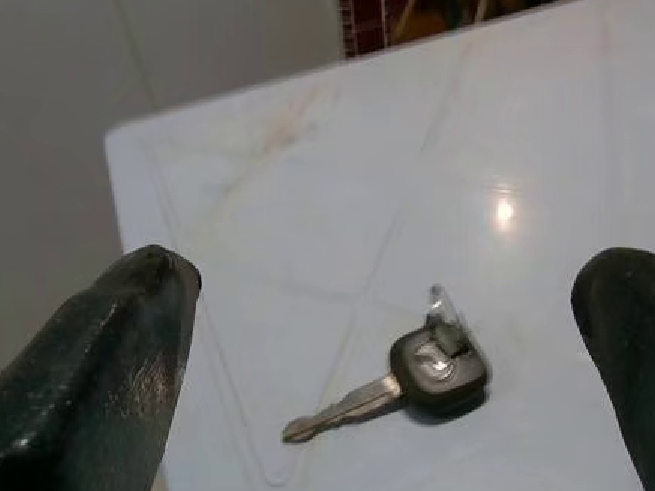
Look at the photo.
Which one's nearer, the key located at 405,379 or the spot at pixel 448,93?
key located at 405,379

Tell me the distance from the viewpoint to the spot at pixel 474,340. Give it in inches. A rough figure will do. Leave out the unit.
10

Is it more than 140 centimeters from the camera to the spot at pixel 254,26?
nope

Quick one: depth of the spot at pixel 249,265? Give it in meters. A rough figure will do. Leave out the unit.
0.33

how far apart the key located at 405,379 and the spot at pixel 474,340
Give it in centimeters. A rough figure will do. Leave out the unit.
4

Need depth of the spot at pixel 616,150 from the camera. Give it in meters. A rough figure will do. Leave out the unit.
0.37

